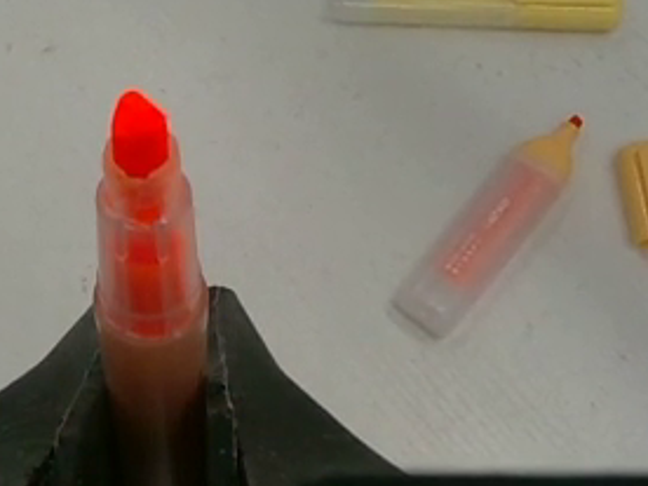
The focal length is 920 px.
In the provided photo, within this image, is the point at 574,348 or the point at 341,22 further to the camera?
the point at 341,22

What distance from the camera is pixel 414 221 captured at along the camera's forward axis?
14.54 inches

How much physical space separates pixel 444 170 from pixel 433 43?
0.189 feet

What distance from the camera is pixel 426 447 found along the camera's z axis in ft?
1.124

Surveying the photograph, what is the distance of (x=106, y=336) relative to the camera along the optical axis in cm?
9.7

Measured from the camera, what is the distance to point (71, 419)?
8.9cm

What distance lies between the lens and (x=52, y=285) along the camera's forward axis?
364 mm

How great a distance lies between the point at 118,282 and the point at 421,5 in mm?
323

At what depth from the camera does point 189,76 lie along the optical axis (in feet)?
1.286

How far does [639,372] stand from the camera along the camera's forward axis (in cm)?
35.0

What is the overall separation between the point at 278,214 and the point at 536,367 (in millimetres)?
113

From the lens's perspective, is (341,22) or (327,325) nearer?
(327,325)

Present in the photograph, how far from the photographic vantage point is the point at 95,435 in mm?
94

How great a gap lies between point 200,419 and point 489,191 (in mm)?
272

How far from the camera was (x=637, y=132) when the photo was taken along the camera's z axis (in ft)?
1.242

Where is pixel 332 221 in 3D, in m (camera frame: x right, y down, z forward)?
(0.002, -0.009, 0.370)

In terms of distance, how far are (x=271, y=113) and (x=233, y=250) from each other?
61mm

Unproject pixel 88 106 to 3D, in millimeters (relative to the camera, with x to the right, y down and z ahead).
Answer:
(-102, -59, 389)

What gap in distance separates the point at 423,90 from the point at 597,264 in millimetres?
97

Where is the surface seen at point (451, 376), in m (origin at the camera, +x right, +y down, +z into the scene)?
(0.046, 0.049, 0.350)
